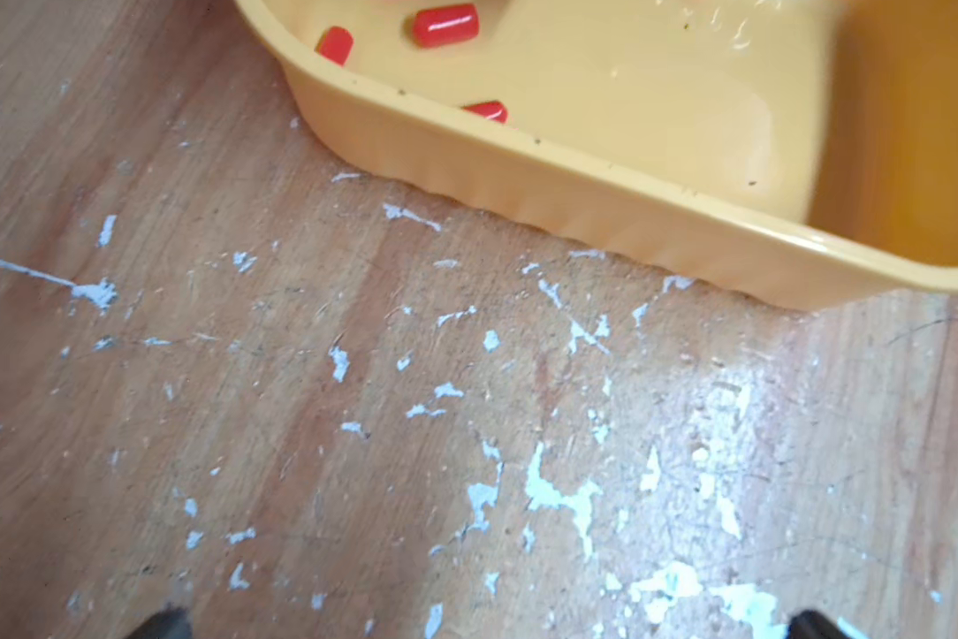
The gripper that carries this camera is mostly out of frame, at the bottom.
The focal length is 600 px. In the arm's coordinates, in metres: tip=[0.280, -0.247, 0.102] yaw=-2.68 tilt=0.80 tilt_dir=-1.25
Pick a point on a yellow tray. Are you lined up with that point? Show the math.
Yellow tray: pixel (796, 136)
Spot straight below the gripper: (436, 579)
Gap right in the image ≈ 0.142 m
Gap up in the image ≈ 0.153 m
Image right, in the arm's axes = (cos(yaw), sin(yaw)) = (cos(-2.68), sin(-2.68)) = (-0.895, -0.445)
Image up, in the arm's axes = (-sin(yaw), cos(yaw)) = (0.445, -0.895)
Move = gap right × image right + gap up × image up = 0.142 × (-0.895, -0.445) + 0.153 × (0.445, -0.895) = (-0.059, -0.200) m
Goal = tip + move = (0.280, -0.247) + (-0.059, -0.200) = (0.221, -0.447) m
Length of the move = √((-0.059)² + (-0.200)²) = 0.209 m
Lined up (within 0.02 m)? 0.209 ≥ 0.02, so no
